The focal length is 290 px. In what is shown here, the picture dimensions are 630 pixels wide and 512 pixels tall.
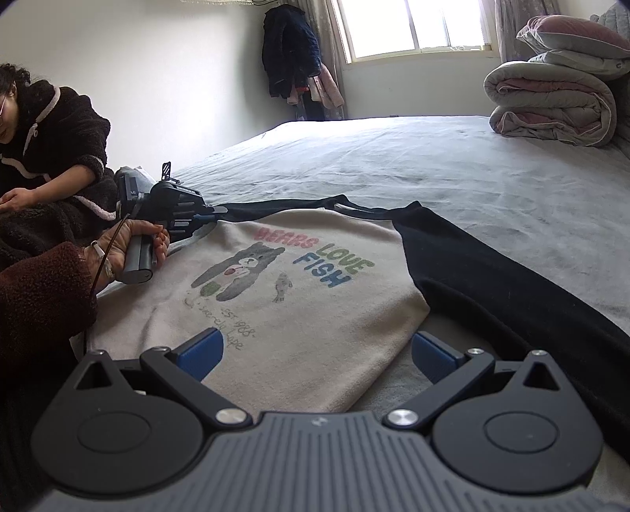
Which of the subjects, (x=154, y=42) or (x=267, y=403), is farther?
(x=154, y=42)

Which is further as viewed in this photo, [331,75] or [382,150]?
[331,75]

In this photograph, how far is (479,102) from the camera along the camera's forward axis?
6.148 feet

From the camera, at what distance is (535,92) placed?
639mm

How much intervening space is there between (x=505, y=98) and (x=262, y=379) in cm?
106.0

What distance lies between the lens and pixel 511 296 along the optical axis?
0.22 metres

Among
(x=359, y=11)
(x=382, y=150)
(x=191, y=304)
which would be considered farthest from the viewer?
(x=359, y=11)

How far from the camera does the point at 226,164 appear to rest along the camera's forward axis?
1.15 m

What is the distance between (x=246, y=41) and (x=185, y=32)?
0.66m

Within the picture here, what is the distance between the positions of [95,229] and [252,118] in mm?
2159

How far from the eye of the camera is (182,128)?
1908 mm

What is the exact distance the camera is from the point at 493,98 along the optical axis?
0.76m

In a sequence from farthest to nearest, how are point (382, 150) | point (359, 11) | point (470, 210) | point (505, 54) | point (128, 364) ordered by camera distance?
point (359, 11), point (505, 54), point (382, 150), point (470, 210), point (128, 364)

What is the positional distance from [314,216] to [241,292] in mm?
172

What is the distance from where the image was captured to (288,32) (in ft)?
6.69

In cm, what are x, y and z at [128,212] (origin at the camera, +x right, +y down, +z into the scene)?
(-27.0, -7.1, 35.5)

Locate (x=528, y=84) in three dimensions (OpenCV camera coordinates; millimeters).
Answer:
(695, -584, 641)

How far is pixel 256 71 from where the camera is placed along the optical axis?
2.30 m

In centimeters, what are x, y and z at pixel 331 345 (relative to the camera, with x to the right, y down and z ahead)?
(1.2, 6.7, 22.9)

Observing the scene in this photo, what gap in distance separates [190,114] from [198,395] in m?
2.40

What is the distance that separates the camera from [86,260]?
0.28 meters

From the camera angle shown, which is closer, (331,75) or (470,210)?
(470,210)

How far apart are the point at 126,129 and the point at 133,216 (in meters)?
1.79
